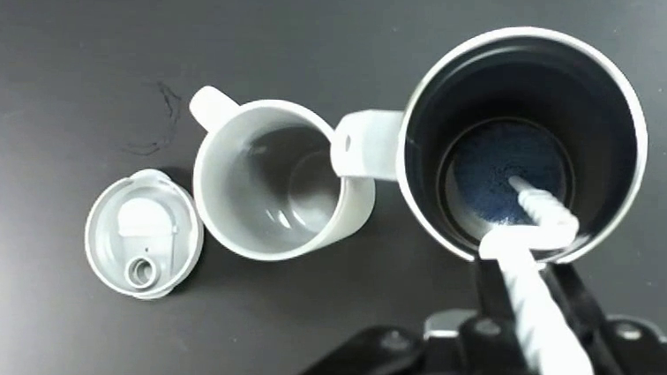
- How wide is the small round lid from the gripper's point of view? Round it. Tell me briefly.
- About 9 cm across.
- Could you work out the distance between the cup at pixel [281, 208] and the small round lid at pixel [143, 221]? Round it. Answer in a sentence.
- I'd say 11 cm.
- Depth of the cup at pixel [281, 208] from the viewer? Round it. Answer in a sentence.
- It's roughly 45 cm from the lens.
